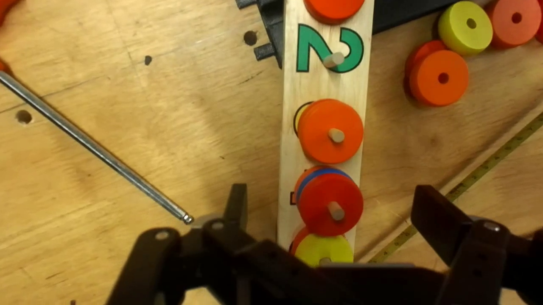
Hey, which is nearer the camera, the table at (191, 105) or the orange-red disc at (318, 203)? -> I'd say the orange-red disc.
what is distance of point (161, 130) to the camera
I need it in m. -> I'd estimate 0.212 metres.
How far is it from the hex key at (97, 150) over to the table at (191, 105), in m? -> roughly 0.067 metres
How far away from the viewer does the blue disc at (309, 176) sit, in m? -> 0.184 metres from the camera.
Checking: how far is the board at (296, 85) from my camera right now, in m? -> Looks like 0.191 metres.
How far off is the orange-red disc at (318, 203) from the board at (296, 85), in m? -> My estimate is 0.073 metres.
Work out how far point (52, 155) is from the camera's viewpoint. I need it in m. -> I'd say 0.209 metres.
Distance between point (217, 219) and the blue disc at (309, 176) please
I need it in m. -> Looks like 0.081 metres.
